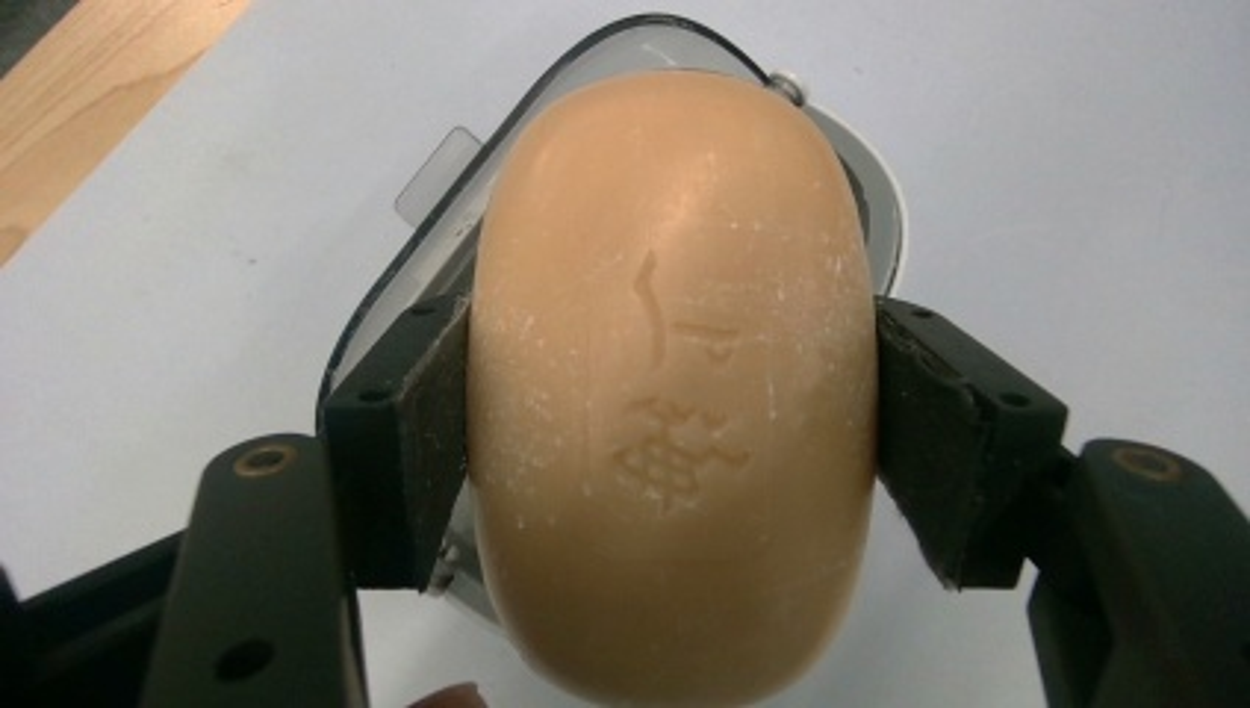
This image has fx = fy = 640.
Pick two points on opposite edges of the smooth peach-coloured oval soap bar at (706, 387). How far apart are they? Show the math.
Actual size ≈ 5.7 cm
Opposite edges: (470, 387), (874, 387)
Apparent size = 874 − 470 = 404 px
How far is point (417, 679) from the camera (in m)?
0.17
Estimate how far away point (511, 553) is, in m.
0.09
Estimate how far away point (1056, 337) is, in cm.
17.9
